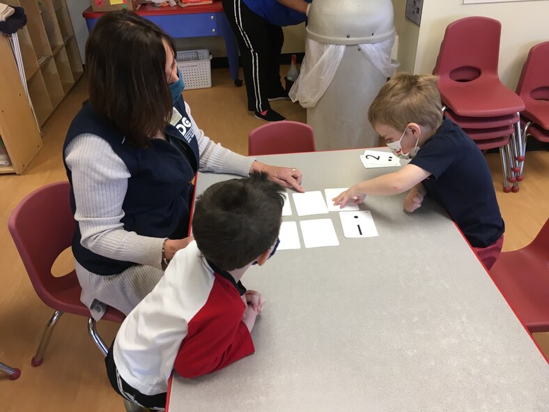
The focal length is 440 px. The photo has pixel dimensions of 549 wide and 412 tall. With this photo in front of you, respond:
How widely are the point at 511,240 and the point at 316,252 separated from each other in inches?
58.5

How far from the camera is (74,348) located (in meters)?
1.75

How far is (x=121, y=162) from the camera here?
110 centimetres

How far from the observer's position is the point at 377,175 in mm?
1467

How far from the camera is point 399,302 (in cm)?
100

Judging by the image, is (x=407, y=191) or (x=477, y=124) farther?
(x=477, y=124)

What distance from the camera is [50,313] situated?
1.91 meters

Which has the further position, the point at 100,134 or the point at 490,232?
the point at 490,232

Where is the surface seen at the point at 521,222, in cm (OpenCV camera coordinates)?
(130, 8, 231)

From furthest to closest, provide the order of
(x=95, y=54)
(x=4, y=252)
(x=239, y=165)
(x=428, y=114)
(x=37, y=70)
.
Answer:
(x=37, y=70) → (x=4, y=252) → (x=239, y=165) → (x=428, y=114) → (x=95, y=54)

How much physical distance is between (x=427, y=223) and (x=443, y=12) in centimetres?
177

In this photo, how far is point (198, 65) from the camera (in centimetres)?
387

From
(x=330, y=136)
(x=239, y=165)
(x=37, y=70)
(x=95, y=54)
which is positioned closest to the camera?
(x=95, y=54)

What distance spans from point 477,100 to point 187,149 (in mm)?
1772

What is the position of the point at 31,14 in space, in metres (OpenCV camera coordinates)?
(-1.85, -1.46, 3.34)

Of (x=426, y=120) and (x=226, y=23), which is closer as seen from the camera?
(x=426, y=120)

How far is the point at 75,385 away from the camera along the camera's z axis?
1617 millimetres

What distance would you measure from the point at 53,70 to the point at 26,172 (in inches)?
47.2

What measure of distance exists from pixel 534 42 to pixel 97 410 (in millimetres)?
2930

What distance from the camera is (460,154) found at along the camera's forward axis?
1.24m

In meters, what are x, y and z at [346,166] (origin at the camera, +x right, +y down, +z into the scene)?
(0.25, -0.14, 1.53)

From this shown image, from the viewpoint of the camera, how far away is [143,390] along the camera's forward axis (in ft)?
3.03

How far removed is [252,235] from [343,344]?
34 cm
